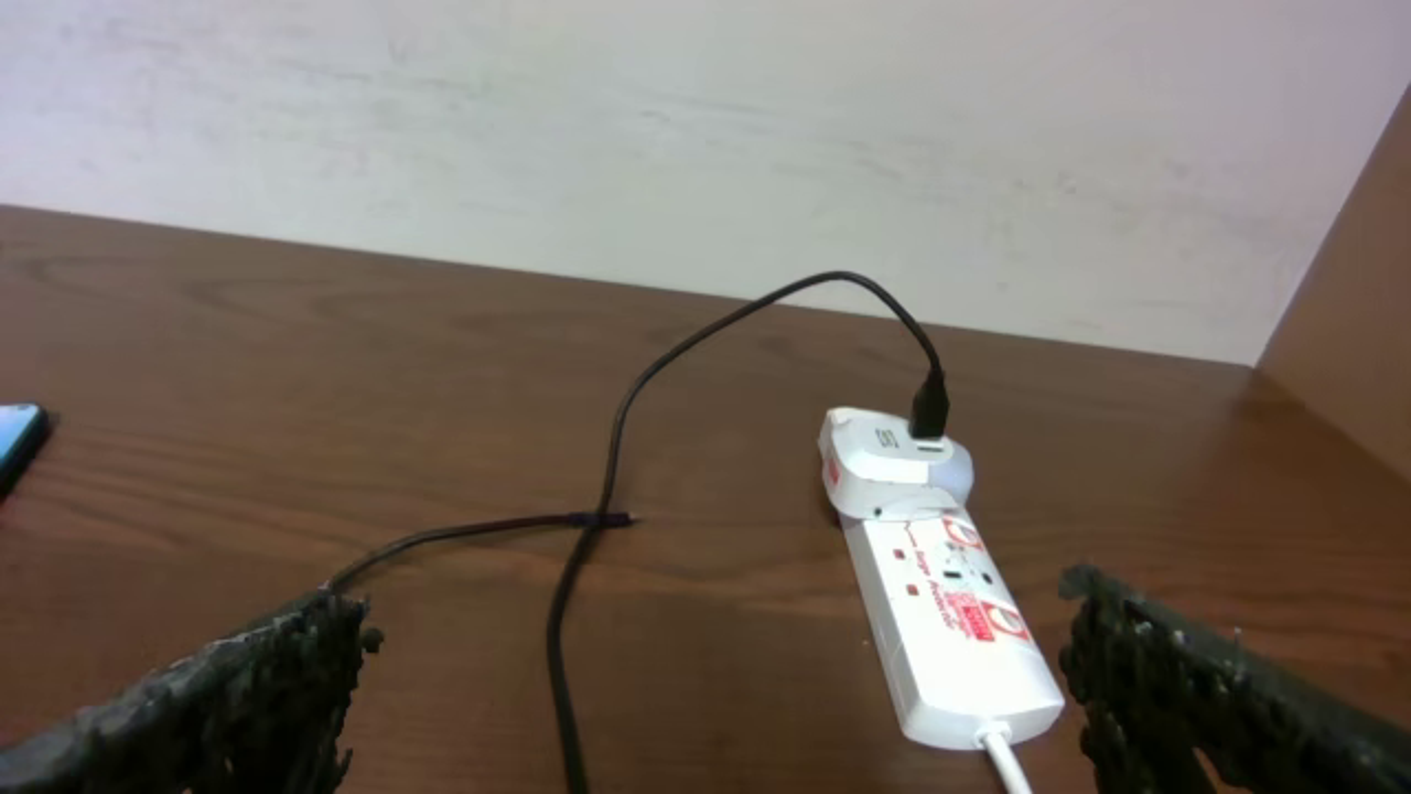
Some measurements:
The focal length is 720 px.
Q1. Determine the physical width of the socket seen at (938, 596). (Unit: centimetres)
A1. About 6.3 cm, judging by the image.

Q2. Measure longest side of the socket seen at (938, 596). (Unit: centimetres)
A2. That's around 14.5 cm.

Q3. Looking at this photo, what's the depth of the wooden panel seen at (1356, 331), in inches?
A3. Close to 21.1 in.

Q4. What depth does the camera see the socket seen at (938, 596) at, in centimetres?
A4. 29.9 cm, roughly.

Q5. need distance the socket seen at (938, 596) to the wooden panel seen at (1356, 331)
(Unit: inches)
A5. I'd say 19.0 in.

